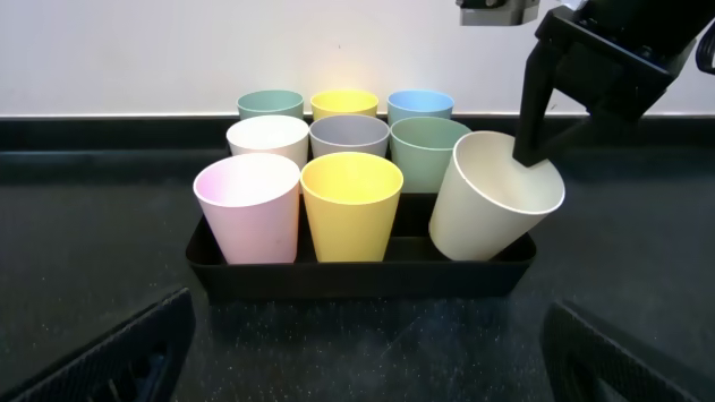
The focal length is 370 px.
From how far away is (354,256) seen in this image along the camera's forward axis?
0.268 metres

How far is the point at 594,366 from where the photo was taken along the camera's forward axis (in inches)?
2.68

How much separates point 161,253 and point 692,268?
1.533ft

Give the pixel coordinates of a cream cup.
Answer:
(493, 199)

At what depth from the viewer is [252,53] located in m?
0.445

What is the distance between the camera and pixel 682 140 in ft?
1.695

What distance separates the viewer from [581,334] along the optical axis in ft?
0.247

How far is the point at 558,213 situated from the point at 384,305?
0.230 meters

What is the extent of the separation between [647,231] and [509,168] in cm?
20.7

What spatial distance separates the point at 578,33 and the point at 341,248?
7.25 inches

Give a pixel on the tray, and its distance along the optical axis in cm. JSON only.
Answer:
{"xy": [357, 275], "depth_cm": 26.6}

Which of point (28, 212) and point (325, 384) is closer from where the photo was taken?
point (325, 384)

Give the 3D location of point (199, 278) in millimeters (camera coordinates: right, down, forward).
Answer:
(-116, 57, 267)

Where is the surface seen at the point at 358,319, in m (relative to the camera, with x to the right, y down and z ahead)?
(0.001, 0.087, 0.268)

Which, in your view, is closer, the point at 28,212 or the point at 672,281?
the point at 672,281

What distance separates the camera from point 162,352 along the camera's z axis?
9.0cm

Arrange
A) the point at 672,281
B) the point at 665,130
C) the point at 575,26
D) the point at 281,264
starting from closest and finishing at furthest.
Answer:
the point at 575,26 < the point at 281,264 < the point at 672,281 < the point at 665,130

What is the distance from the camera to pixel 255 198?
29.9cm

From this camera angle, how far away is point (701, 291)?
0.300 m
